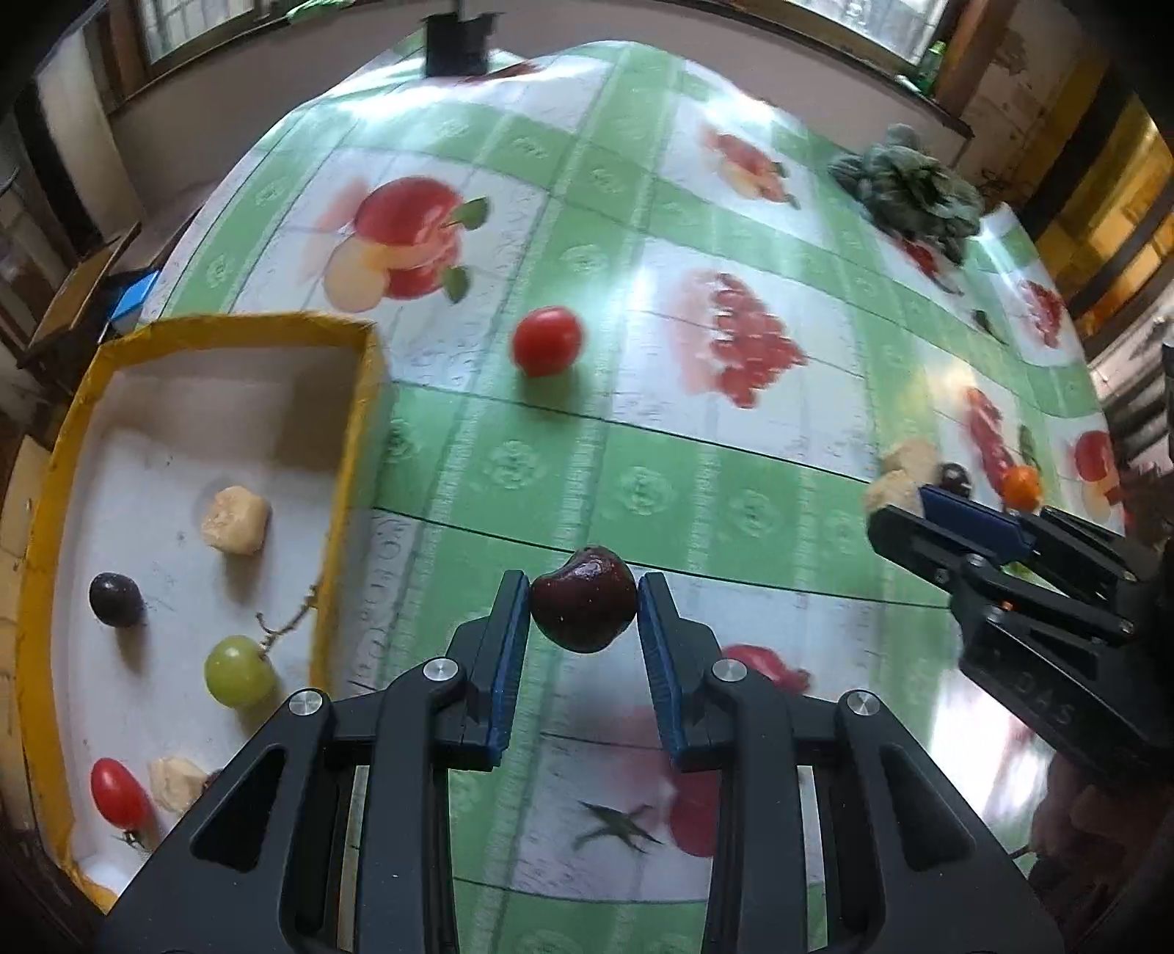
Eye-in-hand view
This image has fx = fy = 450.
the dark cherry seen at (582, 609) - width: 0.03 m
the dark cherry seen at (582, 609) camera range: 0.11 m
